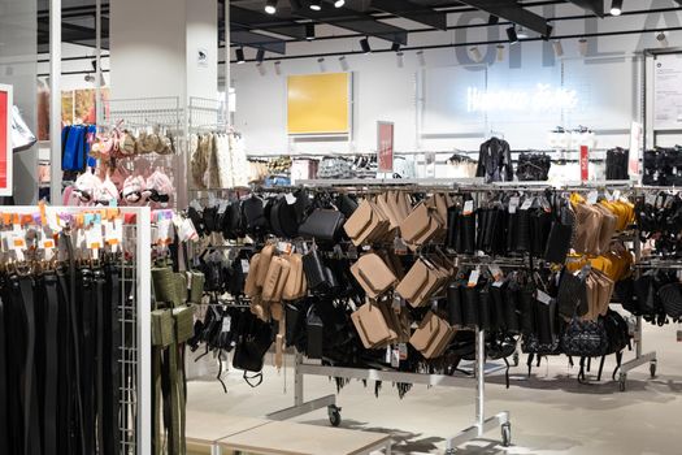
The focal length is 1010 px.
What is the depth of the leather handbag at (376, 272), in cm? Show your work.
Edges: (359, 257), (386, 291)
Physical size ≈ 28.4 cm
Apparent size = √((386 − 359)² + (291 − 257)²) = 43 px
Depth = focal length × physical size ÷ apparent size = 1010 × 28.4 ÷ 43 = 667.1 cm
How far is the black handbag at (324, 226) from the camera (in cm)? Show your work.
Edges: (299, 225), (342, 225)
Physical size ≈ 28.5 cm
Apparent size = 342 − 299 = 43 px
Depth = focal length × physical size ÷ apparent size = 1010 × 28.5 ÷ 43 = 669.4 cm
